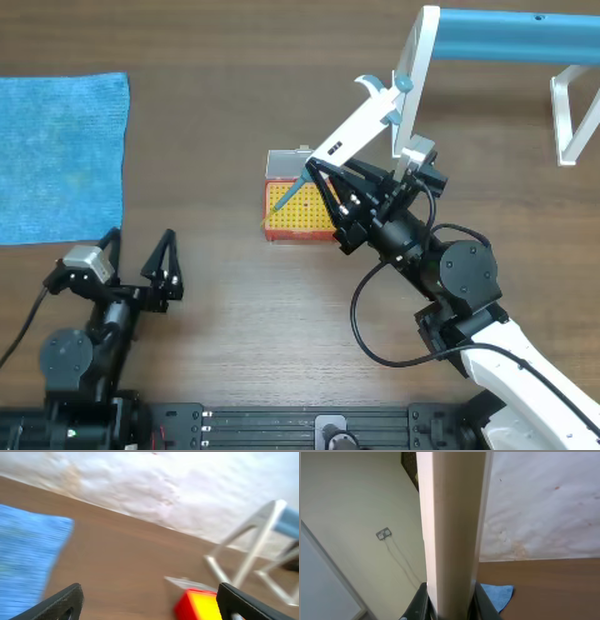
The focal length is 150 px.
Q: in the tool frame, how should the end effector translate to align with the box @ (198,603)?
8.7 centimeters to the right and 15.6 centimeters down

Which direction, left or right, aligns the end effector with the cloth @ (23,559)?
Left

Quick check: fingertips to the box @ (198,603), along the approach axis, how far?
12.4 centimeters

Is the cloth @ (23,559) still farther away than 20 centimeters along the line the tool tip is pointing? Reply YES or NO.
NO

